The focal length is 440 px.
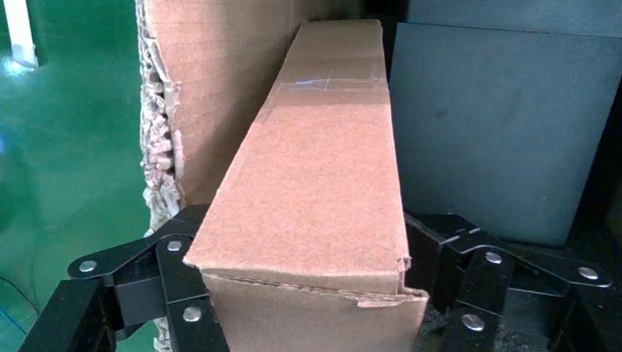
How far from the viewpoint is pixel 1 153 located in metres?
1.466

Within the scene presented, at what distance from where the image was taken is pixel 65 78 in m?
1.268

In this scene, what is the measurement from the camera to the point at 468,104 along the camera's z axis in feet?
1.155

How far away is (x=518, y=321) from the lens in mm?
119

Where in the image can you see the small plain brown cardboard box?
(311,188)

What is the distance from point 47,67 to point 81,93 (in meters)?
0.129

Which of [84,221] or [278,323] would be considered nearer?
[278,323]

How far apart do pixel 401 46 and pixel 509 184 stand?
0.143 m

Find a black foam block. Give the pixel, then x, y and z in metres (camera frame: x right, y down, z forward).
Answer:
(509,97), at (0.150, -0.059, 0.342)

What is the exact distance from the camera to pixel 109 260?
0.114 meters

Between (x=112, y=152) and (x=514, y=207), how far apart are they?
1.253 metres

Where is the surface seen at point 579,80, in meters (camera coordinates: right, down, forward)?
(0.192, -0.069, 0.326)

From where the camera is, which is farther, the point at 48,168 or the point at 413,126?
the point at 48,168

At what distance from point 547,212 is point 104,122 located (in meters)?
1.259

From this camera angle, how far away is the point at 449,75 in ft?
1.136

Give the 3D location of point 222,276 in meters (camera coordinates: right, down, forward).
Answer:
(-0.023, 0.026, 0.111)

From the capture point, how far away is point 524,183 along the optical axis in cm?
36.5

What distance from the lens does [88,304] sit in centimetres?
9.7

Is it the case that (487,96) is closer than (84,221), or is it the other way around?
(487,96)
